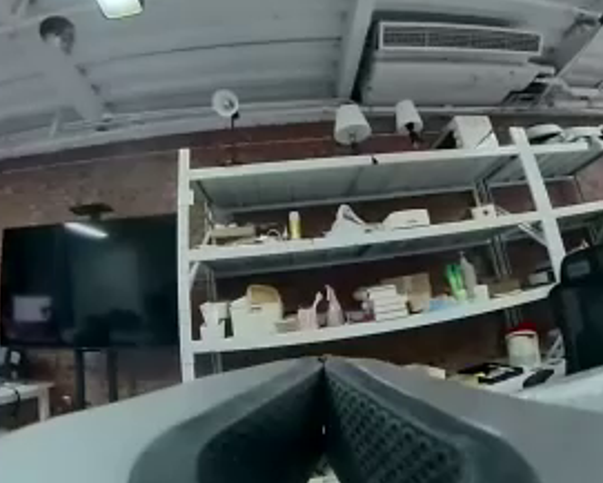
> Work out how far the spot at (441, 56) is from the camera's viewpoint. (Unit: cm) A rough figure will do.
195 centimeters
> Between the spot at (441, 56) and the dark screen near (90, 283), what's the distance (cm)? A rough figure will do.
264 centimeters
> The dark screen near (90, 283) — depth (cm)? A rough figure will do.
177 centimeters
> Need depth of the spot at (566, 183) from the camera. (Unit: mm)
2379 millimeters
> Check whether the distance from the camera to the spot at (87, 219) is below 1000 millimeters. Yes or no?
no
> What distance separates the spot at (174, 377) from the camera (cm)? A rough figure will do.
215 centimeters
